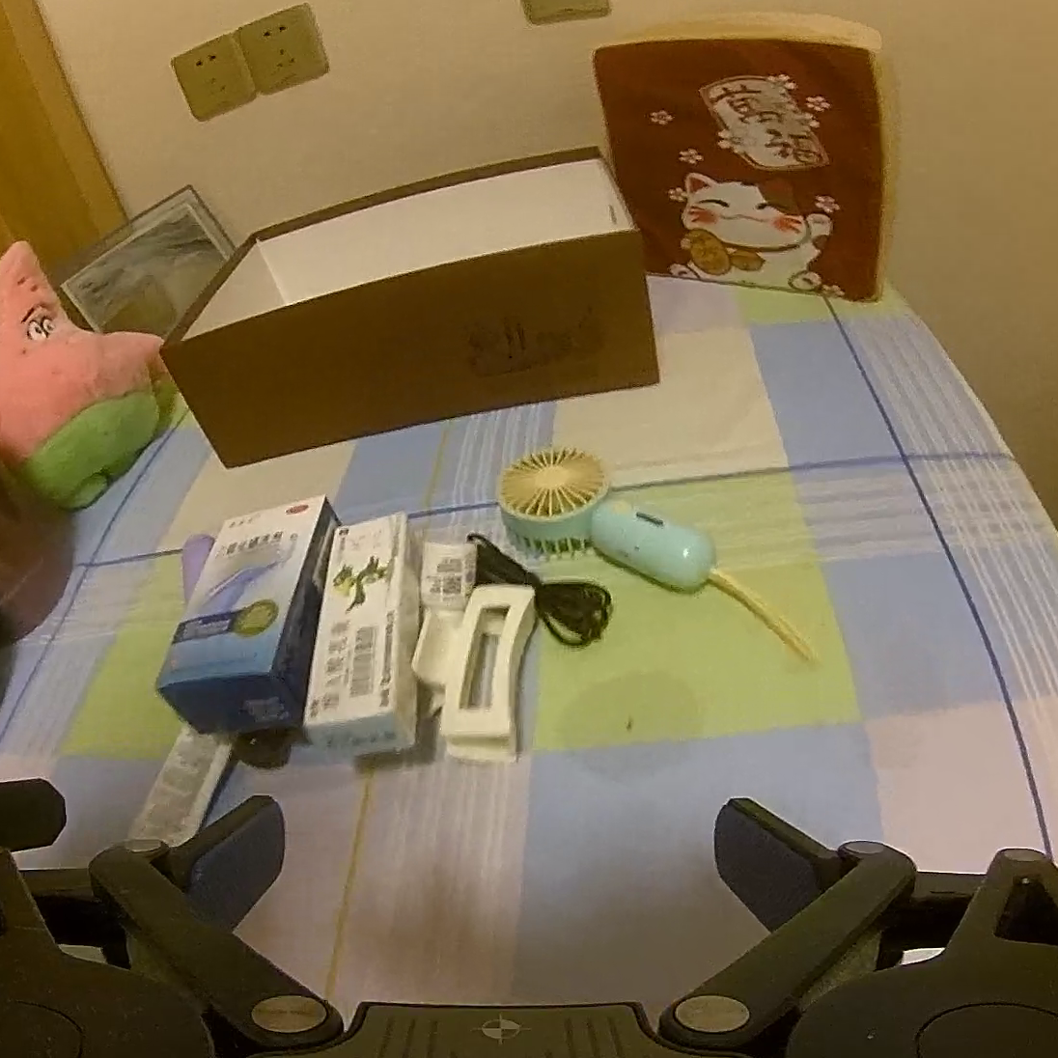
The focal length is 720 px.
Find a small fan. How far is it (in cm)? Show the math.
Pixel: (551, 489)
Endpoints: (499, 500), (602, 500)
Size in the image = 602 - 499 = 103 px
True size ≈ 5.7 cm
Distance from the camera = focal length · true size / size in the image = 720 · 5.7 / 103 = 39.8 cm
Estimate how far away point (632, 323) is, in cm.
44.4
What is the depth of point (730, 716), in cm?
31.2
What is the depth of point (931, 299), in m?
0.710
